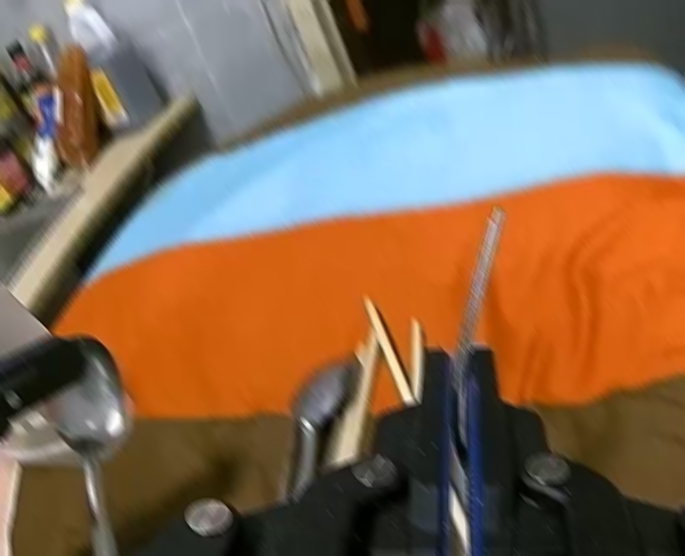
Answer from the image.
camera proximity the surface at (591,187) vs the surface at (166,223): the surface at (591,187)
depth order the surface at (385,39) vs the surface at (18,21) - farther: the surface at (385,39)
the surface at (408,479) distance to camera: 8.4 cm
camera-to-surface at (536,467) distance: 8.0 cm
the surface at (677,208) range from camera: 25.9 cm
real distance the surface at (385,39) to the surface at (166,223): 124.1 cm
